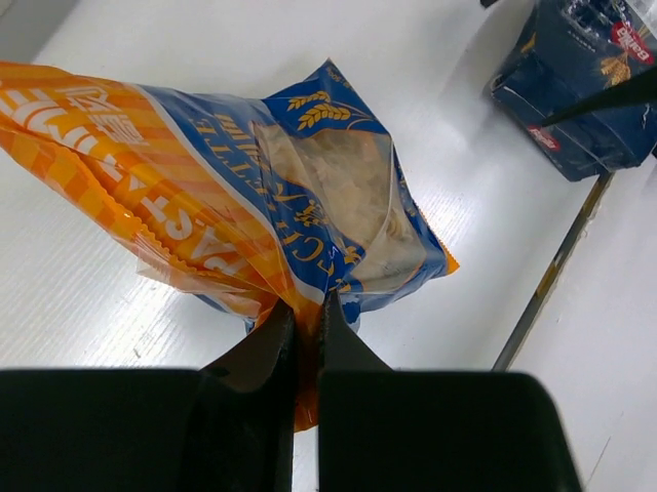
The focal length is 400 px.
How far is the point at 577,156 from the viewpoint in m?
0.375

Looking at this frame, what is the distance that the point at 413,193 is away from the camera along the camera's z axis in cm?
36.3

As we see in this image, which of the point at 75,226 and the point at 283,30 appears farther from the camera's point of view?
the point at 283,30

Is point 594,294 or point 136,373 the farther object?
point 594,294

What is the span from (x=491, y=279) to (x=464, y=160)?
0.380ft

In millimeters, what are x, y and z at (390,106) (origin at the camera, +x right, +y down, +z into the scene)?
(55, -128, 359)

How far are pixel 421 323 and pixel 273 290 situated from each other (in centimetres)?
25.9

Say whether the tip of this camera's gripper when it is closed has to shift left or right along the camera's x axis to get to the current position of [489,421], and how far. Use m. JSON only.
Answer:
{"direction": "right", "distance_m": 0.019}

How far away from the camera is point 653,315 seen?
433 millimetres

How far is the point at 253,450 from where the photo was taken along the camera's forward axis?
0.056 meters

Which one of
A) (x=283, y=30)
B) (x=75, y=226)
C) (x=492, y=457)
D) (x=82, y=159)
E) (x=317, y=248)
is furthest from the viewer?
(x=283, y=30)

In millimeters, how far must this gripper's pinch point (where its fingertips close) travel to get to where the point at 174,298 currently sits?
192

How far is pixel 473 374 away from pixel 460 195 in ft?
1.197

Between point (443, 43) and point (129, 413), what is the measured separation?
421mm

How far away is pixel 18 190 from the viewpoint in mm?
279

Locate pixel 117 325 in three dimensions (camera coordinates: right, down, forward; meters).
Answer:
(-0.155, 0.056, 0.294)

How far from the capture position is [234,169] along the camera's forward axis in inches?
5.84

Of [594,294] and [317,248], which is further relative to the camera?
[594,294]

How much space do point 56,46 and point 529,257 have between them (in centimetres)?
43.7

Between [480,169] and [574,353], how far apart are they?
0.685 ft

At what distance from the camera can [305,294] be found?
129 mm

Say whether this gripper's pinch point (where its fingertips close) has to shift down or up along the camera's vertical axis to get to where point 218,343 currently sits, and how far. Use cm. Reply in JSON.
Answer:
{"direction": "down", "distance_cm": 5.7}

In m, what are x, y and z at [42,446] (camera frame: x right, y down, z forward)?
(-0.022, 0.015, 0.031)

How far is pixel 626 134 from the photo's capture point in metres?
0.339

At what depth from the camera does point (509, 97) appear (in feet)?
1.165

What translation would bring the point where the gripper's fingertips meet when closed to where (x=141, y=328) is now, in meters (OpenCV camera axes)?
(-0.133, 0.042, 0.149)

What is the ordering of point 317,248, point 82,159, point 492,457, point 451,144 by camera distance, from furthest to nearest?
point 451,144 > point 317,248 > point 82,159 > point 492,457
